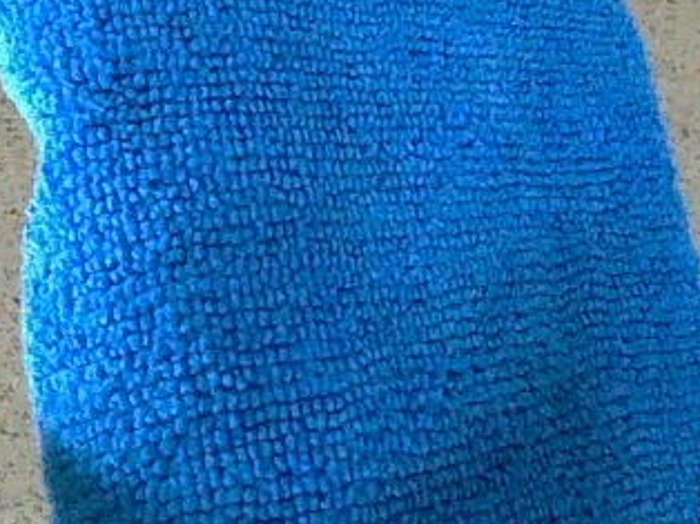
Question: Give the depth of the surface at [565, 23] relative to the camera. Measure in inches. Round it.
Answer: About 6 in.

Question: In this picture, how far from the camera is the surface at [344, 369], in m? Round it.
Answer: It's roughly 0.10 m from the lens.

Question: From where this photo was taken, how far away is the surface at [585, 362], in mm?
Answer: Close to 124 mm.

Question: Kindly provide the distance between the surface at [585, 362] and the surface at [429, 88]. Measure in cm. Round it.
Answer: roughly 4 cm

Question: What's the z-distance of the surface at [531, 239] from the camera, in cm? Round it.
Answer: 13 cm or so.

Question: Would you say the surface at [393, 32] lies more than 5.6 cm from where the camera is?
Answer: yes

